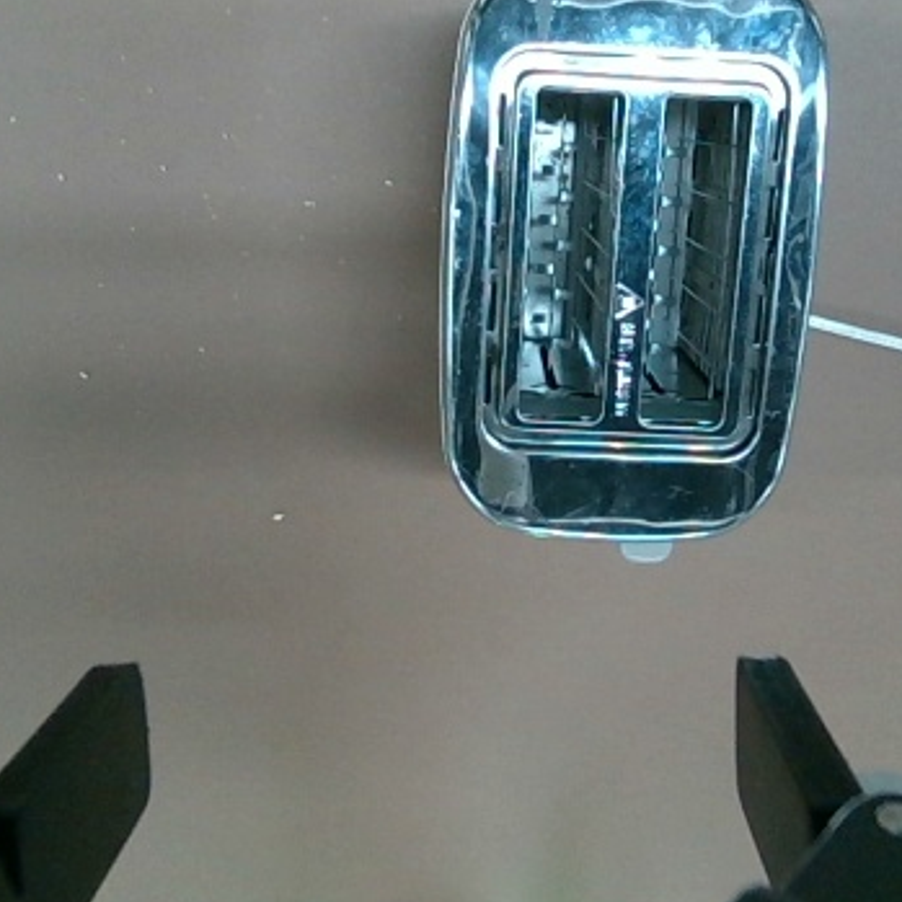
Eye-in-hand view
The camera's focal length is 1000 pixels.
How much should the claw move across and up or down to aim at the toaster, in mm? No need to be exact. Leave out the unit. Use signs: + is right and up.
61, 45
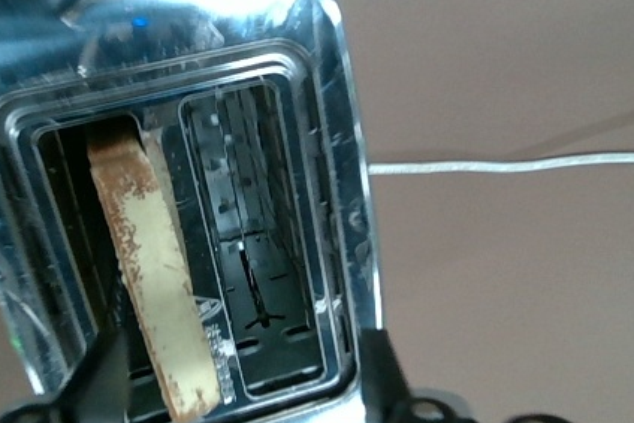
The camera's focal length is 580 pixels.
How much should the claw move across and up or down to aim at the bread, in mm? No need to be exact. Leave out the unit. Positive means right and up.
-35, 5
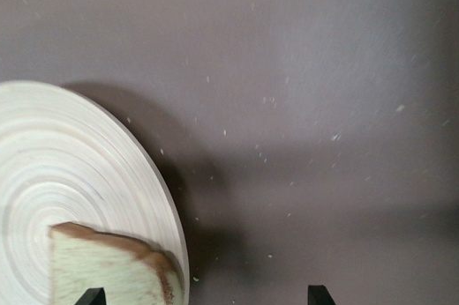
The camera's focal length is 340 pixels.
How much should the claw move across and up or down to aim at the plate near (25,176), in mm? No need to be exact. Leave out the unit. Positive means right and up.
-186, 33
